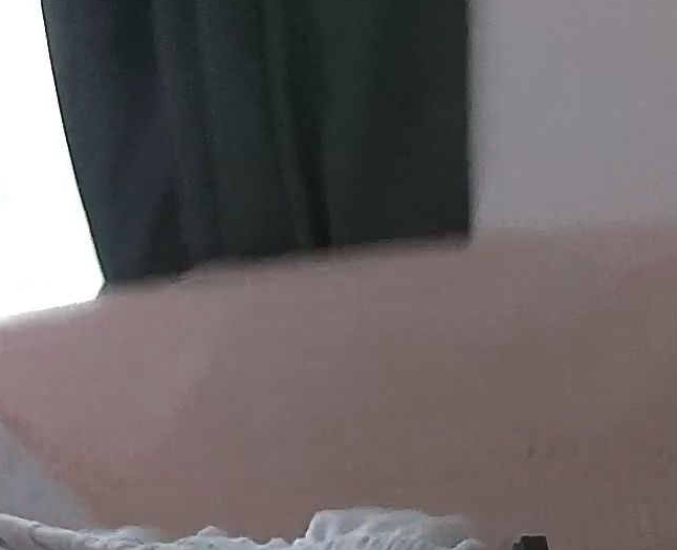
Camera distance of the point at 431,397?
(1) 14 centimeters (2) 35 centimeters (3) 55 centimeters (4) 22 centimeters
3
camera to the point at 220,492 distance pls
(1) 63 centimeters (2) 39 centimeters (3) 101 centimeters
1
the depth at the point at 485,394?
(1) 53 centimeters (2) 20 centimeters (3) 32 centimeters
1
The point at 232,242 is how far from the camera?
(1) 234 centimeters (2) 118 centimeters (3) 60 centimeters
3
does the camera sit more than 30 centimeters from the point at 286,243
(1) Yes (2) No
1
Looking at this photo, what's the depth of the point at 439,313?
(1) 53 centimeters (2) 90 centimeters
1
